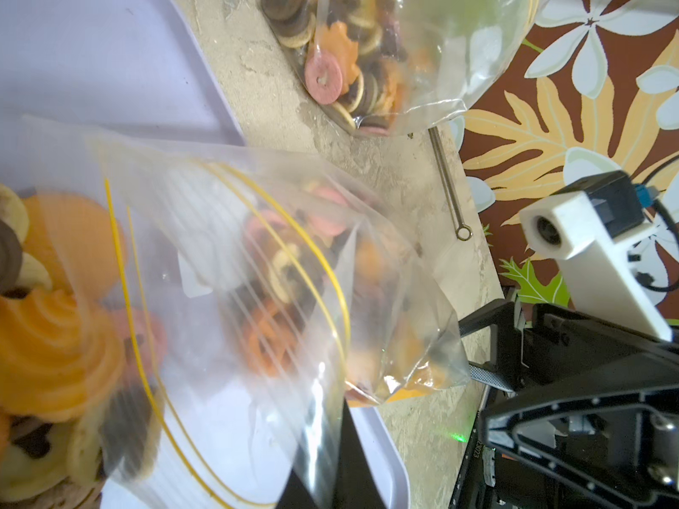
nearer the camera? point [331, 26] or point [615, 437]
point [615, 437]
